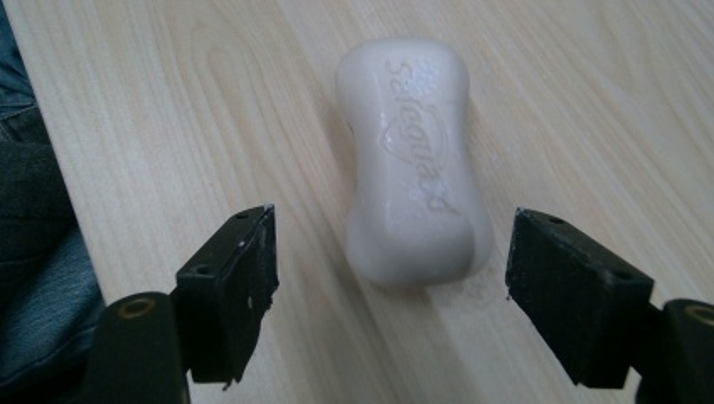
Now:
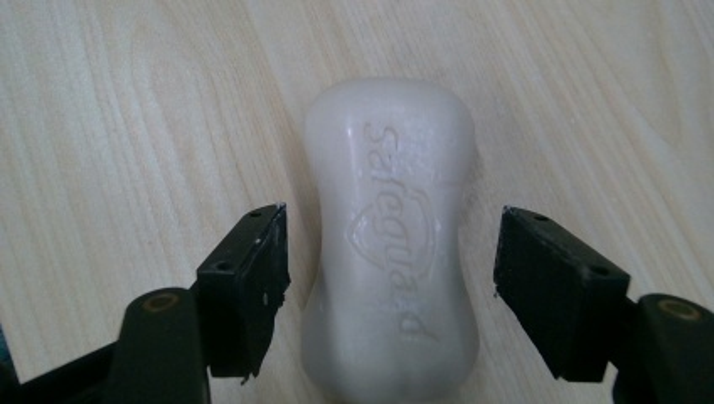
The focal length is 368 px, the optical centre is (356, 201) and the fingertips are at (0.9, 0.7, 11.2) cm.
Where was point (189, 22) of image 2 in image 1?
[236, 19]
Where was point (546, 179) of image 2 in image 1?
[530, 121]
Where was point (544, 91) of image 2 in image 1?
[519, 55]
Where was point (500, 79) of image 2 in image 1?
[483, 48]
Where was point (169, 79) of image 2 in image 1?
[222, 61]
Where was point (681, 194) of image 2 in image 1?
[642, 127]
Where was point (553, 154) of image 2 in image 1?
[532, 101]
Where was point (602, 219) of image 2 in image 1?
[581, 150]
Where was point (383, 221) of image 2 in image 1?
[407, 129]
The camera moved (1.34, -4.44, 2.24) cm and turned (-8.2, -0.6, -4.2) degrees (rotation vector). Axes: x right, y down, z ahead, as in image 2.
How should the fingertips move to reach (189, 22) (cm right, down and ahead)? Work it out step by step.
Match in image 1: (236, 19)
Lens distortion: small
With the camera's turn undone = (236, 19) rotated by (8.2, 0.6, 4.2) degrees = (247, -61)
Disparity in y = -61 − 22 = -83 px
Pixels from centre = -61 − 201 = -262 px
Depth = (focal length × move down − pixels from centre × move ahead) / disparity = (368 × (-4.44) − (-262) × 2.24) / (-83) = (-1633.92 − (-586.88)) / (-83) = -1047.04 / (-83) = 12.6 cm
Right of the camera = (x − centre x) × depth / focal length = (189 − 356) × 12.6 / 368 = -5.7 cm
Down from the camera = (y − centre y) × depth / focal length = (22 − 201) × 12.6 / 368 = -6.1 cm
Offset = (right, down, depth) − fingertips = (-5.7, -6.1, 12.6) − (0.9, 0.7, 11.2) = (-6.6, -6.8, 1.4) cm
Is that point where the fingertips would close? no
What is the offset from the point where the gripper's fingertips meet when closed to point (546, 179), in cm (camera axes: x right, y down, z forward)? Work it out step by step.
Match in image 1: (530, 121)
Lens distortion: small
With the camera's turn undone = (530, 121) rotated by (8.2, 0.6, 4.2) degrees = (550, 77)
Disparity in y = 77 − 179 = -102 px
Pixels from centre = 77 − 201 = -124 px
Depth = (focal length × move down − pixels from centre × move ahead) / disparity = (368 × (-4.44) − (-124) × 2.24) / (-102) = (-1633.92 − (-277.76)) / (-102) = -1356.16 / (-102) = 13.3 cm
Right of the camera = (x − centre x) × depth / focal length = (546 − 356) × 13.3 / 368 = 6.9 cm
Down from the camera = (y − centre y) × depth / focal length = (179 − 201) × 13.3 / 368 = -0.8 cm
Offset = (right, down, depth) − fingertips = (6.9, -0.8, 13.3) − (0.9, 0.7, 11.2) = (6.0, -1.5, 2.1) cm
Is that point where the fingertips would close? no
